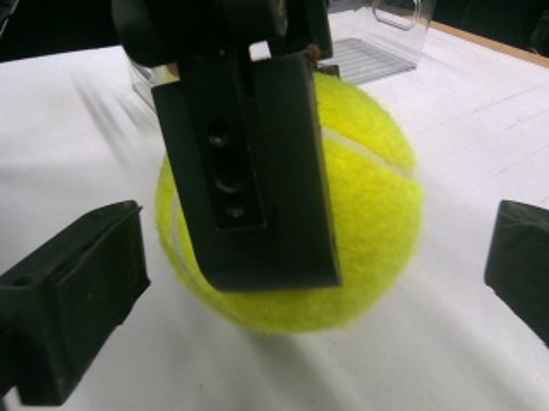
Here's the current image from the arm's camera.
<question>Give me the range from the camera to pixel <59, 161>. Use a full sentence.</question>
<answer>The distance from the camera to pixel <59, 161> is 22.6 cm.</answer>
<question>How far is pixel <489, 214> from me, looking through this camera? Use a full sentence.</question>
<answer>In camera coordinates, pixel <489, 214> has a depth of 19.9 cm.</answer>
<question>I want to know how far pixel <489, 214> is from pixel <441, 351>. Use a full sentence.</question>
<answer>In the real scene, pixel <489, 214> and pixel <441, 351> are separated by 9.5 cm, point to point.</answer>
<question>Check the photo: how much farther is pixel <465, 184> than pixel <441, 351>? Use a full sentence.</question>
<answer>The extra depth of pixel <465, 184> over pixel <441, 351> is 8.0 cm.</answer>
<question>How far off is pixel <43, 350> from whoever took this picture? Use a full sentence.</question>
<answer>The distance between the lens and pixel <43, 350> is 5.9 cm.</answer>
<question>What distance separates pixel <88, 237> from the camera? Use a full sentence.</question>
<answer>Relative to the camera, pixel <88, 237> sits at a depth of 7.3 cm.</answer>
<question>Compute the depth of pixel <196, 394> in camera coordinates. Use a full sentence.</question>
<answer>Looking through the camera, pixel <196, 394> is about 12.7 cm away.</answer>
